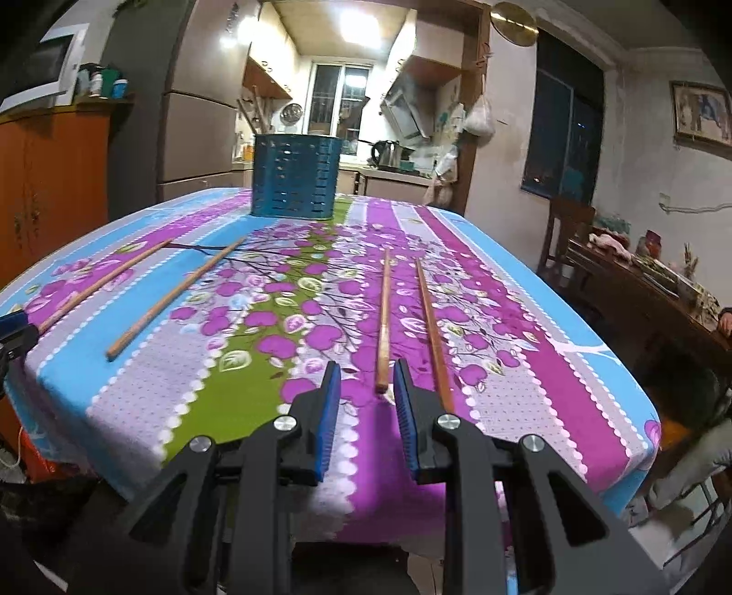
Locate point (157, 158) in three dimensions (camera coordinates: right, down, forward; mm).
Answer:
(-759, -522, 695)

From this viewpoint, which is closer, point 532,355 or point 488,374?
point 488,374

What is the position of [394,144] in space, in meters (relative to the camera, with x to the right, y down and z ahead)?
(0.186, -1.099, 1.723)

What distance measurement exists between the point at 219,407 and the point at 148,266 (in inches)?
8.53

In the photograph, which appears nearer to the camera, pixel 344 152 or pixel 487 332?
pixel 487 332

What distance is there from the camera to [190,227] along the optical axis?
35.2cm

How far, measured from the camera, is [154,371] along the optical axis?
4.76 inches

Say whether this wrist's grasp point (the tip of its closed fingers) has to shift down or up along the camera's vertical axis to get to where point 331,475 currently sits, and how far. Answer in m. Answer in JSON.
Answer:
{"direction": "down", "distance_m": 0.032}

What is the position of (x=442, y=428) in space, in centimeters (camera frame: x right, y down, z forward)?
(2.2, 3.7, 7.4)

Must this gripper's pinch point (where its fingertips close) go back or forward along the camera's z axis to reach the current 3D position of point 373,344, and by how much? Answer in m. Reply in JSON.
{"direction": "forward", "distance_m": 0.047}

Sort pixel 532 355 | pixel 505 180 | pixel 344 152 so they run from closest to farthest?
pixel 532 355, pixel 505 180, pixel 344 152

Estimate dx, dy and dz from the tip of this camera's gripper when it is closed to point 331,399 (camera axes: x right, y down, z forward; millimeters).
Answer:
(-15, -1, -30)

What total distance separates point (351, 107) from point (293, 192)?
3.588 meters

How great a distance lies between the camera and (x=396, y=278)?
274mm

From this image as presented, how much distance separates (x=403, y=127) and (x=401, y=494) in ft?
9.932

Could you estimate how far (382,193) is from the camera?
5.665 feet

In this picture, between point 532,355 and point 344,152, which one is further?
point 344,152

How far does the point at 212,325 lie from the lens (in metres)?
0.168

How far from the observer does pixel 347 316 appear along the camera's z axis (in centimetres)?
20.3

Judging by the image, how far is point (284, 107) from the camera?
2.834m

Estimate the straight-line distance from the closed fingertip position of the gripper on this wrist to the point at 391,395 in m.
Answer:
0.020

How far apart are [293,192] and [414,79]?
7.260ft

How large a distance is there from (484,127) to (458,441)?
1.668m

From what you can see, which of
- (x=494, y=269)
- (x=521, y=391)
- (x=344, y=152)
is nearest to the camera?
(x=521, y=391)

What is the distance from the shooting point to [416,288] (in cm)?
26.1

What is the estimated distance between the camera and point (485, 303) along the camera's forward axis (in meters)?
0.254

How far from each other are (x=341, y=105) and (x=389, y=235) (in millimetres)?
3647
